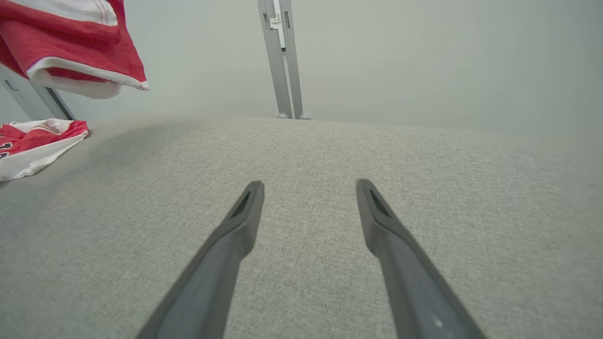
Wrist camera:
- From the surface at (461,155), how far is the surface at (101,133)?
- Just about 23.3 inches.
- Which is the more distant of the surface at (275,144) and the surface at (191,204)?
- The surface at (275,144), it's more distant.
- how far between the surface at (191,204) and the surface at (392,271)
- It's about 8.4 inches.
